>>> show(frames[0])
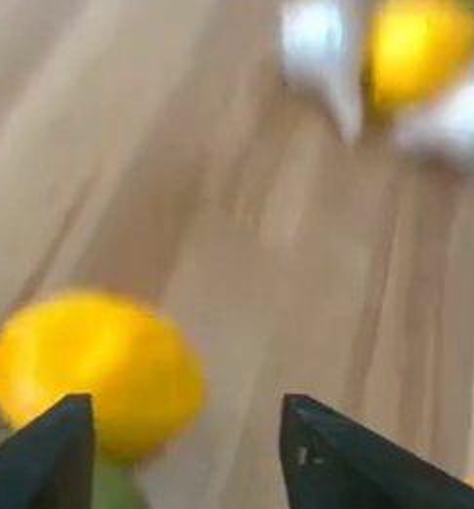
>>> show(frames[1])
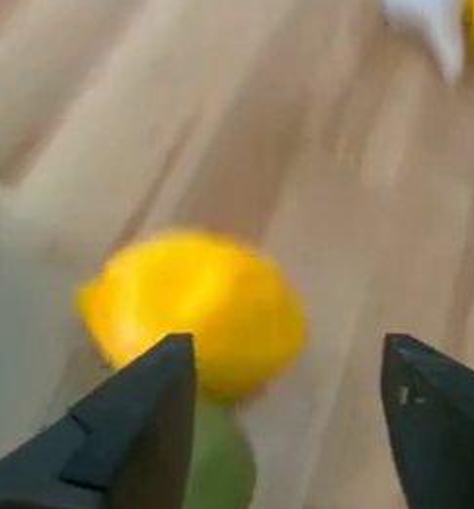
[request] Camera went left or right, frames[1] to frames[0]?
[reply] right
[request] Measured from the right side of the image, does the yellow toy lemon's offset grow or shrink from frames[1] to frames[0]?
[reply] grow
